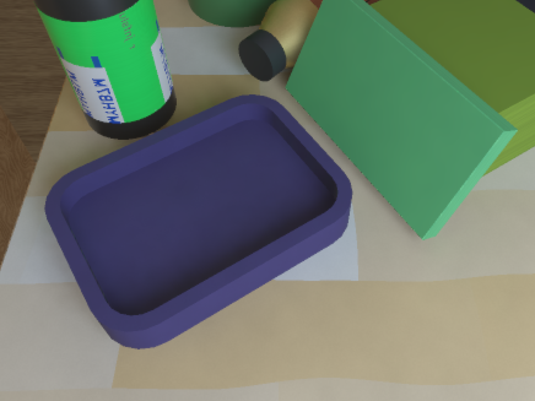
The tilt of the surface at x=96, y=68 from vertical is 0°.
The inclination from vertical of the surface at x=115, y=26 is 0°.
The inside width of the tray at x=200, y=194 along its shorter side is 9 centimetres.
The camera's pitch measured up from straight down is 35°.
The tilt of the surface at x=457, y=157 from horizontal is 64°.
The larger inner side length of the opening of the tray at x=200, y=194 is 13 centimetres.
